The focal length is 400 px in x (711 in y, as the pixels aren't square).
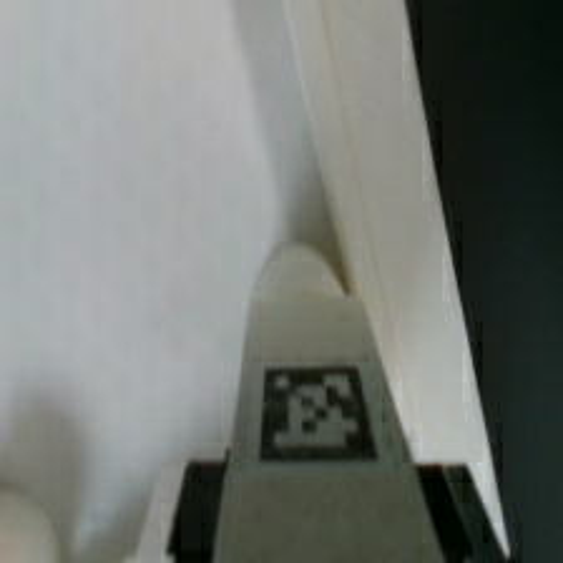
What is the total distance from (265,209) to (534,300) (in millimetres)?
102

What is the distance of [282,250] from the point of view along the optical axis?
0.135 m

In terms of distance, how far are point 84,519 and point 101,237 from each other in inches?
2.32

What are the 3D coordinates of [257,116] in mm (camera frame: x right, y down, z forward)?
(-9, -30, 130)

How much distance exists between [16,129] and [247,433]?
103 millimetres

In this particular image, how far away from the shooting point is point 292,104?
130 mm

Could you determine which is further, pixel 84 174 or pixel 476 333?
pixel 476 333

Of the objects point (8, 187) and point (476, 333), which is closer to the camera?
point (8, 187)

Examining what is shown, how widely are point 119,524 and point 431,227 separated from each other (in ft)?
0.399

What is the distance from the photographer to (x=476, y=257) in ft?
0.474

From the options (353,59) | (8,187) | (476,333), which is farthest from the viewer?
(476,333)

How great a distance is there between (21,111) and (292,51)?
0.085m

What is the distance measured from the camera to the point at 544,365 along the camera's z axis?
0.153 m

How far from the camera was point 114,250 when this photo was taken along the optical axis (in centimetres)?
13.2

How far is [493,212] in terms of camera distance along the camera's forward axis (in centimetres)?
14.3

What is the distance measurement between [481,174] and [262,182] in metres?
0.077

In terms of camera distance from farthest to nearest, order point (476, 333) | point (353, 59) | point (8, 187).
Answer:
point (476, 333) > point (8, 187) > point (353, 59)

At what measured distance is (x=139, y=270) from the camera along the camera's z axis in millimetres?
133

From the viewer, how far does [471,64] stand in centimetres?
13.4

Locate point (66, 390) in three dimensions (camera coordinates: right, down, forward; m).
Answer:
(-0.075, 0.022, 0.137)

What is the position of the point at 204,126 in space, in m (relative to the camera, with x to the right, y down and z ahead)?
(-0.026, -0.027, 0.129)

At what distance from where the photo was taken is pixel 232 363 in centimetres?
14.0
